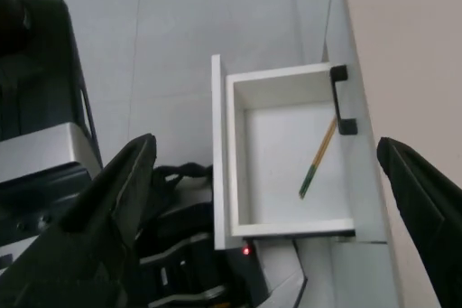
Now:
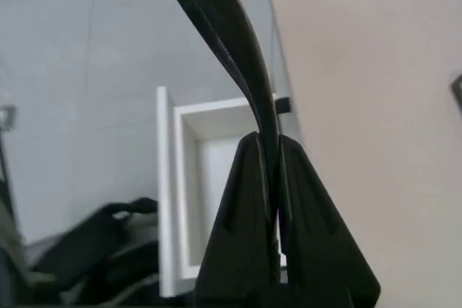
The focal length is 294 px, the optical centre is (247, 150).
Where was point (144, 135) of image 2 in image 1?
[191, 105]
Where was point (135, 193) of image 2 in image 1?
[183, 159]
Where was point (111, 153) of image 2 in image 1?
[160, 121]
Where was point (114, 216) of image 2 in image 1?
[166, 178]
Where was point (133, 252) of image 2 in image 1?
[181, 212]
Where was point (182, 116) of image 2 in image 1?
[235, 84]
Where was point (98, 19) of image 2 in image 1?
out of view
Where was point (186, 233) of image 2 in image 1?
[236, 195]
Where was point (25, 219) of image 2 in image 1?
hidden
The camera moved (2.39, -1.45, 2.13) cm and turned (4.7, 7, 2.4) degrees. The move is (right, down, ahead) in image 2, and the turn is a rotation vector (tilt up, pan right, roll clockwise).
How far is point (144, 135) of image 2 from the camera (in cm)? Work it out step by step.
In image 1: (191, 105)
Lens distortion: small
Without the rotation = (191, 105) rotated by (-4.7, -7, -2.4) degrees = (152, 132)
Shift in x = 152 - 144 = 8 px, too small to triangulate
Depth by eye: about 113.1 cm
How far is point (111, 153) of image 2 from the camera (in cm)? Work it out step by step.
In image 1: (160, 121)
Lens distortion: small
Without the rotation = (160, 121) rotated by (-4.7, -7, -2.4) degrees = (119, 149)
Shift in x = 119 - 111 = 8 px, too small to triangulate
Depth by eye: about 113.0 cm
